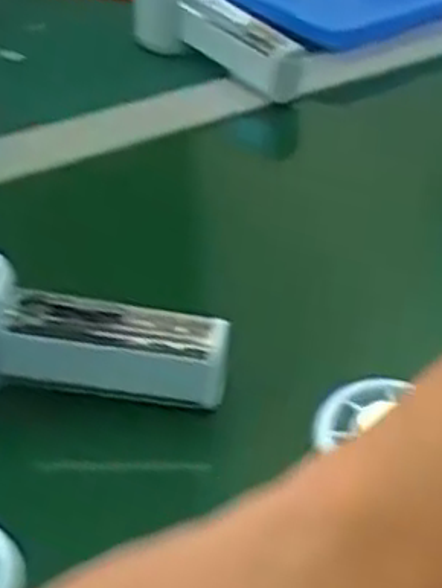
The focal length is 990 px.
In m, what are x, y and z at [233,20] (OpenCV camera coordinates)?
(0.009, -0.186, 0.684)

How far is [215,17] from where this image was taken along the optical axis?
27.05 inches

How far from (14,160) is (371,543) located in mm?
458

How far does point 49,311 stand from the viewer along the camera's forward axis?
0.446 m

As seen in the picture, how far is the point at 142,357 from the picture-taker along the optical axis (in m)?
0.439

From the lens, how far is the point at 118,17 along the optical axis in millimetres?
789

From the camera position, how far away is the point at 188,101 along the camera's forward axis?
666 mm

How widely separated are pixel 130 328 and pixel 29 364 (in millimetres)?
47

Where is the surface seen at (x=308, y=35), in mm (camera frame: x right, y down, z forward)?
(64, -188, 726)

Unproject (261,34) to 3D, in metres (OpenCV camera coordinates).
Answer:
(0.027, -0.173, 0.667)

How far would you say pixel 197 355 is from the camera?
17.23 inches

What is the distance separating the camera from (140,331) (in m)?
0.445

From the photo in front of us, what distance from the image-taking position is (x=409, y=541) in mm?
198

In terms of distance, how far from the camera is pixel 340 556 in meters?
0.196

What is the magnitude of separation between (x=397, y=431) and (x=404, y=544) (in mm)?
23
